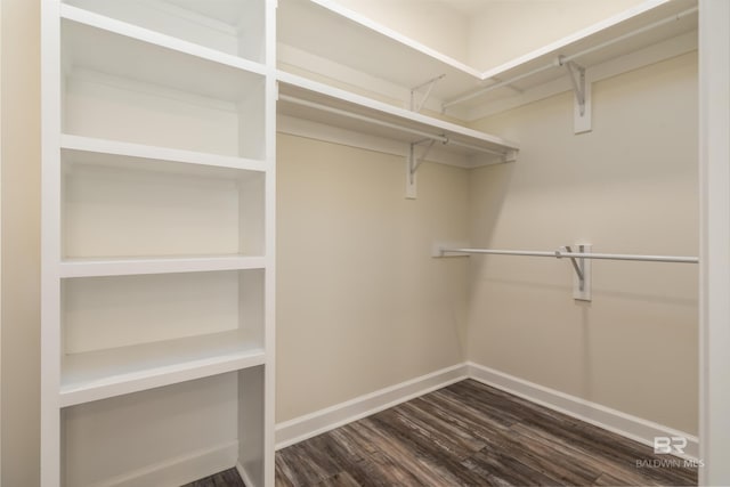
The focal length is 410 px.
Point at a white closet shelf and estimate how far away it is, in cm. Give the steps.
Position in the image: (382, 118)
Edge pixels: (280, 92), (514, 154)
Size in pixels = sqrt((514 - 280)^2 + (154 - 92)^2) = 242 px
Real size: about 117.3 cm
Distance from the camera = focal length * real size / size in pixels = 410 * 117.3 / 242 = 198.7 cm
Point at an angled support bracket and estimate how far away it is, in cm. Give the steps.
Position in the image: (578, 95)
Edge pixels: (570, 61), (586, 131)
Size in pixels = sqrt((586 - 570)^2 + (131 - 61)^2) = 72 px
Real size: about 37.8 cm
Distance from the camera = focal length * real size / size in pixels = 410 * 37.8 / 72 = 215.2 cm
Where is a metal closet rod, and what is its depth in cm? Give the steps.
Position in the image: (577, 254)
Edge pixels: (440, 250), (698, 259)
Size in pixels = sqrt((698 - 440)^2 + (259 - 250)^2) = 258 px
Real size: about 113.5 cm
Distance from the camera = focal length * real size / size in pixels = 410 * 113.5 / 258 = 180.4 cm
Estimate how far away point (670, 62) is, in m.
1.883
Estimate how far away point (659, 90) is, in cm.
191.5
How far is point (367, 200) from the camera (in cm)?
224.2
